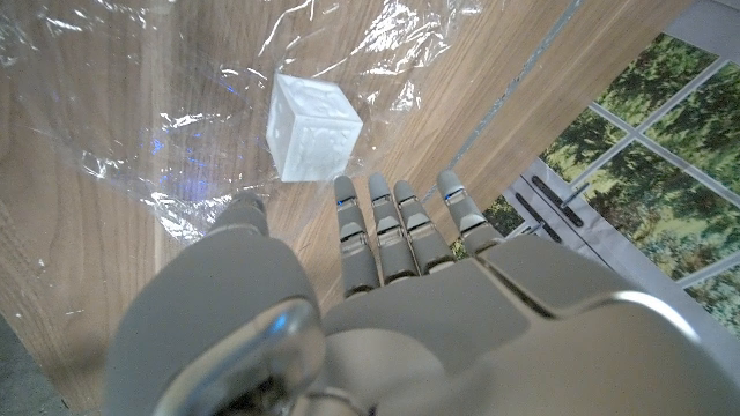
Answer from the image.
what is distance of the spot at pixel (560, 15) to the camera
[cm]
28.0 cm
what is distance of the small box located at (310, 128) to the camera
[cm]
17.6 cm
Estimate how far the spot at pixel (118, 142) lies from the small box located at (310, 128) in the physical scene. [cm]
13.2 cm
